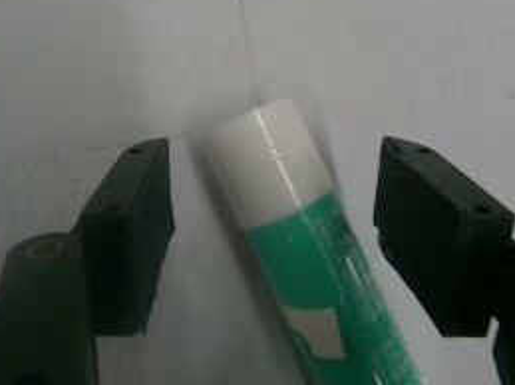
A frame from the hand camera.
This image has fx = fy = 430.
> Give a pixel on the white cap, and its distance along the optical axis in centimetres. Don't guess: give "unknown" if it isn't shown.
column 269, row 163, 10.3 cm
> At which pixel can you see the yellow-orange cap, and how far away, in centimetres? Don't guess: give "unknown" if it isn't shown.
unknown
